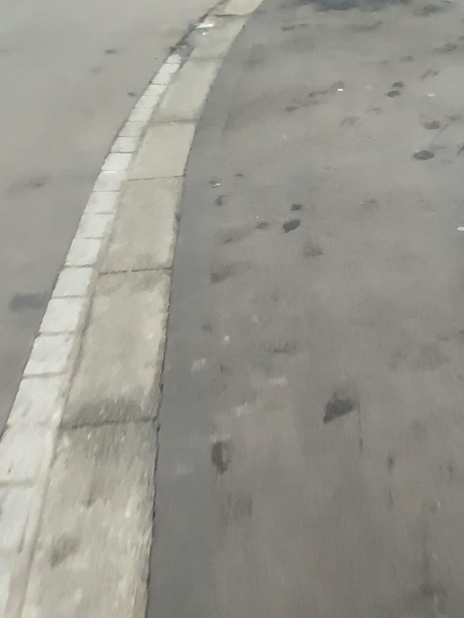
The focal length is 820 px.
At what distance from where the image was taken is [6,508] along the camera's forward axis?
1888 millimetres

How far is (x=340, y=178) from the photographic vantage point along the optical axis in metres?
3.33

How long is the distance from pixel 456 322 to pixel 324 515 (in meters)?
0.87

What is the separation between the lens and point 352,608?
156cm

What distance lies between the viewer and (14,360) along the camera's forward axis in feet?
7.84

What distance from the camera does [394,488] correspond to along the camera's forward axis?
1824 millimetres

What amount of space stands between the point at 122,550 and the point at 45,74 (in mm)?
3776

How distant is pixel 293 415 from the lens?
207 centimetres

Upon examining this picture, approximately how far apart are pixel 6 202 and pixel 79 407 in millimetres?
1478

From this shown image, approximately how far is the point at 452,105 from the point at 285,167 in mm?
1128

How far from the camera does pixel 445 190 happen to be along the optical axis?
3.19 metres

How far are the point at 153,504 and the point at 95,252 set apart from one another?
1.31 m

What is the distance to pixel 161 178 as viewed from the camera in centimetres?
343

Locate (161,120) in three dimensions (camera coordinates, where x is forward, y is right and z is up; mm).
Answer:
(4083, -350, 939)

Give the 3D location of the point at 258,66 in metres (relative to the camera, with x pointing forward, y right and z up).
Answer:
(4.77, 0.16, 1.41)

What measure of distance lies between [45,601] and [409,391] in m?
1.03

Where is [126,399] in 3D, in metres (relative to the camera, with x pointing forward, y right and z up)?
(2.15, -0.28, -0.24)

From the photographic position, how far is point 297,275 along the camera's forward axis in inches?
105
